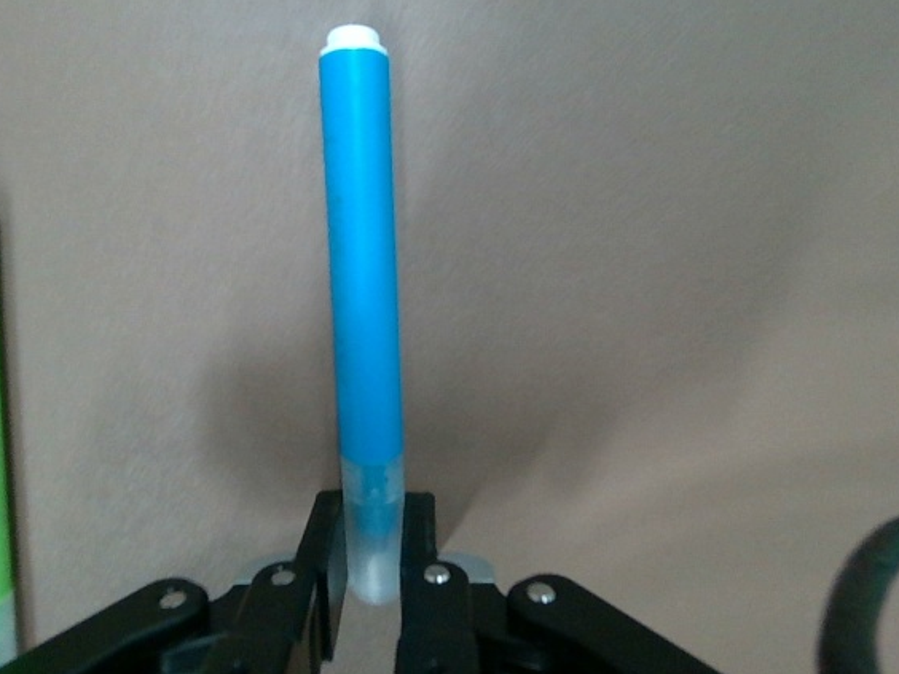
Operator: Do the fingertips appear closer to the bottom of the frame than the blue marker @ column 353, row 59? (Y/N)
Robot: Y
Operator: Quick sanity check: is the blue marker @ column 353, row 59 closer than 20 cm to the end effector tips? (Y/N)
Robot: Y
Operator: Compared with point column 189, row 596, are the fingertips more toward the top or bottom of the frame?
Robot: top
